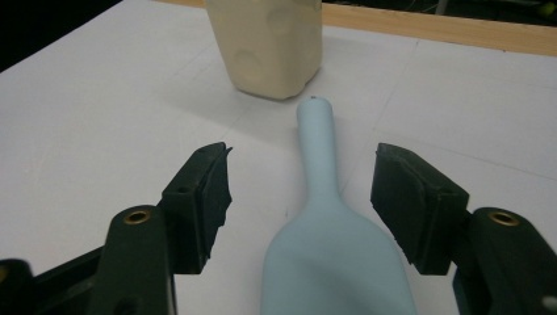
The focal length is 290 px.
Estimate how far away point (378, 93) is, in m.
0.27
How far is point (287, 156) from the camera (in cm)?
23.6
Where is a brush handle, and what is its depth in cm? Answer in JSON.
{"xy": [315, 122], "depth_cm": 21.9}
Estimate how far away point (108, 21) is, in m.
0.47
